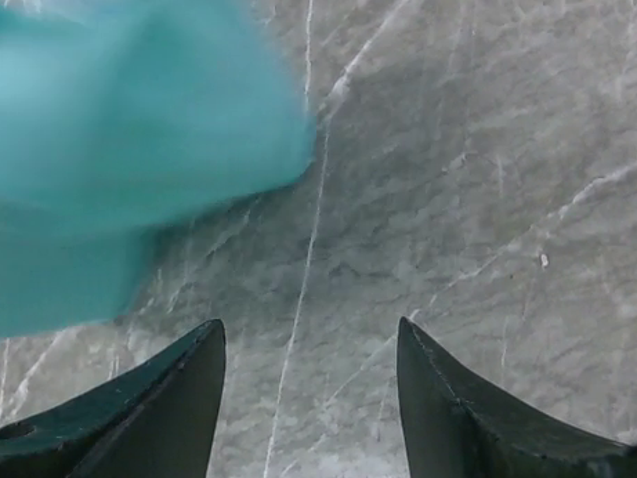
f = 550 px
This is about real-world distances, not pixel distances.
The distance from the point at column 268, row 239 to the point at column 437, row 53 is 17.5 centimeters.
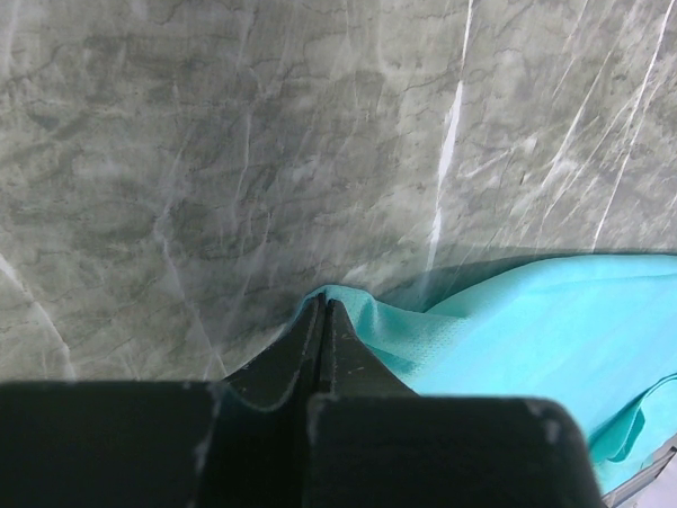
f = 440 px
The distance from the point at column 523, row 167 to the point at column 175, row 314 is 13.3 centimeters.
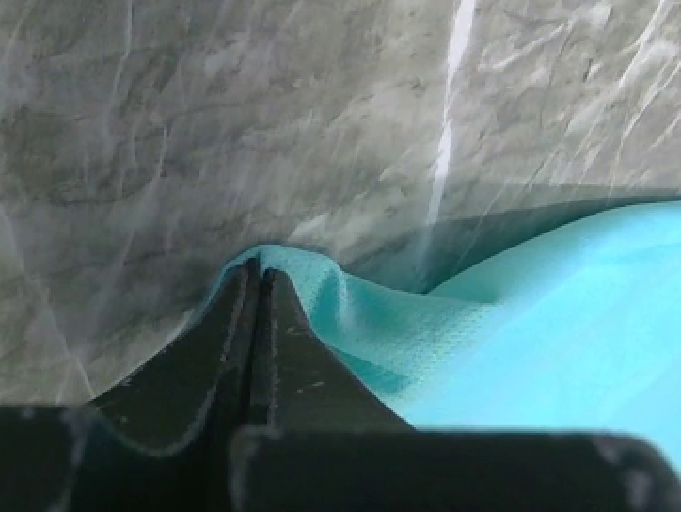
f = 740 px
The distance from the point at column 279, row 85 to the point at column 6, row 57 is 4.7 centimeters.
